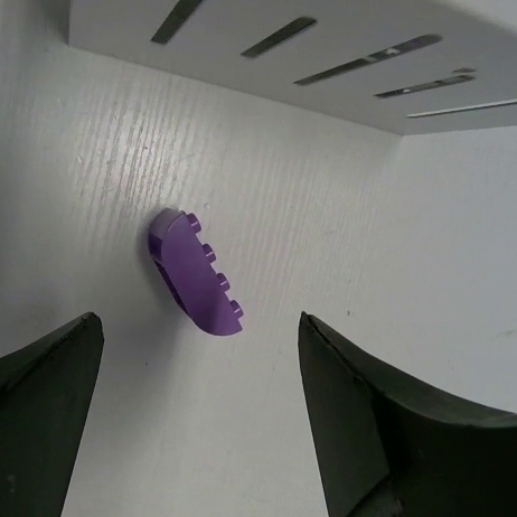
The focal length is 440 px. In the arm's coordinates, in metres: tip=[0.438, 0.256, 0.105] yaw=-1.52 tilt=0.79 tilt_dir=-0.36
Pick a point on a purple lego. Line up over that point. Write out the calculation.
Purple lego: pixel (184, 260)
Spot straight below the gripper: (146, 280)
Gap right in the picture ~ 0.011 m
Gap up in the picture ~ 0.014 m
Picture right, in the arm's axes = (cos(yaw), sin(yaw)) = (cos(-1.52), sin(-1.52)) = (0.051, -0.999)
Picture up, in the arm's axes = (-sin(yaw), cos(yaw)) = (0.999, 0.051)
Move = gap right * picture right + gap up * picture up = 0.011 * (0.051, -0.999) + 0.014 * (0.999, 0.051) = (0.015, -0.010) m
Target = tip + move = (0.438, 0.256) + (0.015, -0.010) = (0.453, 0.246) m
Length of the move = sqrt(0.015**2 + (-0.010)**2) = 0.018 m
Lined up before moving (within 0.02 m)? 0.018 < 0.02, so yes
